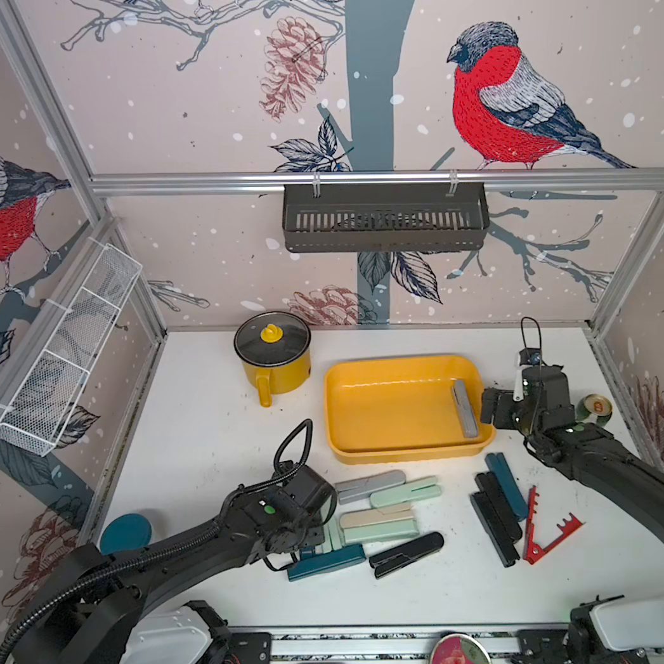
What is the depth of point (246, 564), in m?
0.58
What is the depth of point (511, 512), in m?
0.88
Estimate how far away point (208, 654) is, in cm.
64.5
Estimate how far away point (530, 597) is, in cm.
82.4
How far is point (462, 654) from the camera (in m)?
0.72
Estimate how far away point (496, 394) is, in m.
0.82
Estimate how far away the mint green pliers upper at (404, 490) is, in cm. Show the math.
Edges: (368, 498), (440, 483)
Actual span ≈ 14.8 cm
Span in pixels = sqrt((440 - 368)^2 + (498 - 483)^2) = 74 px
Focal length ≈ 460 px
Depth = focal length * actual span / span in pixels = 460 * 14.8 / 74 = 92.0 cm
